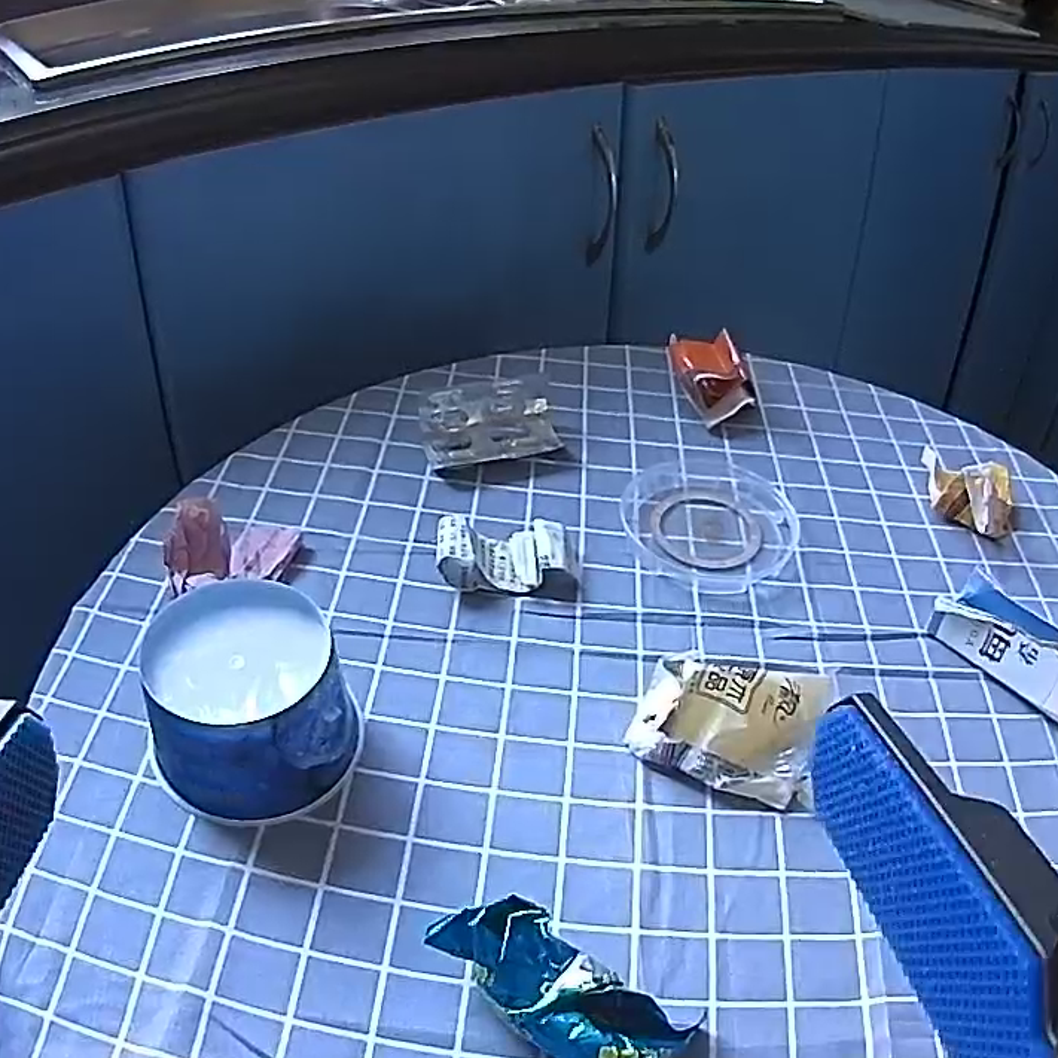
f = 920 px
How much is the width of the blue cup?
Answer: About 0.069 m
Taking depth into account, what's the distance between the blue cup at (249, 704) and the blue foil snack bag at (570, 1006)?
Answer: About 0.141 m
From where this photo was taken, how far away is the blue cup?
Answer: About 0.293 m
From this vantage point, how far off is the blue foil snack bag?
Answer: About 0.230 m
